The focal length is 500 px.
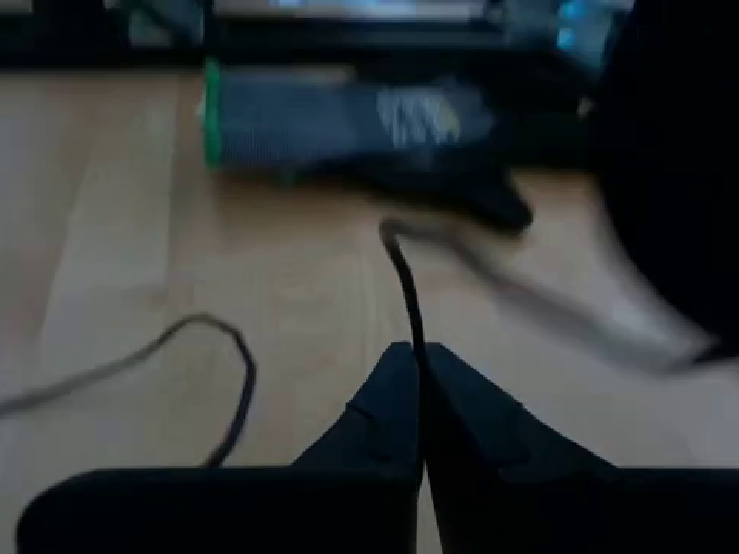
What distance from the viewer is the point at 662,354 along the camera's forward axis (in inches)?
8.02

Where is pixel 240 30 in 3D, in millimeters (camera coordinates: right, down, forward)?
(-100, -192, 387)

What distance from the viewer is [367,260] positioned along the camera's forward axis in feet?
0.753

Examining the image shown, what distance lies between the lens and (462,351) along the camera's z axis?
196 mm

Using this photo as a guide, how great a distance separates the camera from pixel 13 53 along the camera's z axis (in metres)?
0.330

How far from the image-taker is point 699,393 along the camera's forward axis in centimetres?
19.1

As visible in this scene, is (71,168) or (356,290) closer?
(356,290)

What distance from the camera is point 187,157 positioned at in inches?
10.97

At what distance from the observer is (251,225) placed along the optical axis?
0.786 ft

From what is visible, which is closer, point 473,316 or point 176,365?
point 176,365

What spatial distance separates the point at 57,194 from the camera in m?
0.244

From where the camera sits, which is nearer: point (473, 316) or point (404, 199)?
point (473, 316)

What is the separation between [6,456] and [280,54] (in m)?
0.319

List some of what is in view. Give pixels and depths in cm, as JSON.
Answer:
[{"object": "glove", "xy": [353, 123], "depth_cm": 27.1}]

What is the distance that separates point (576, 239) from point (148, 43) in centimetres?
31.5

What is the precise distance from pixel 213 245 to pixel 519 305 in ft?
0.455

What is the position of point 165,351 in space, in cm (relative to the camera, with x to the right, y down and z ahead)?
(-7.4, 2.7, 18.3)

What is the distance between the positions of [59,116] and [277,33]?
17.5cm
